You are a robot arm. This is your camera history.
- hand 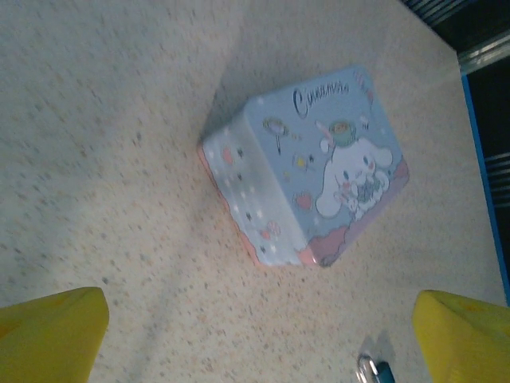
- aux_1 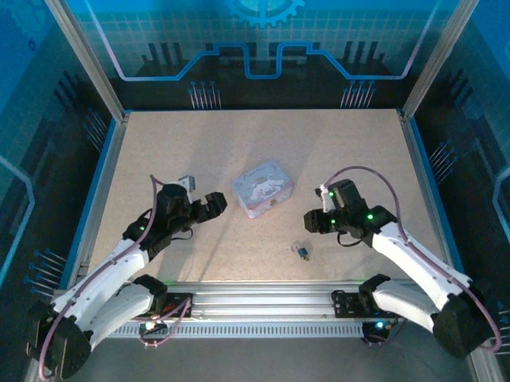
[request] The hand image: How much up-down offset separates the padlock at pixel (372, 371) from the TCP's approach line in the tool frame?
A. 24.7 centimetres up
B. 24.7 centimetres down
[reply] B
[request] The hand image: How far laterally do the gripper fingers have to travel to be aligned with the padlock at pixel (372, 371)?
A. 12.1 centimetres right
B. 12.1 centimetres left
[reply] A
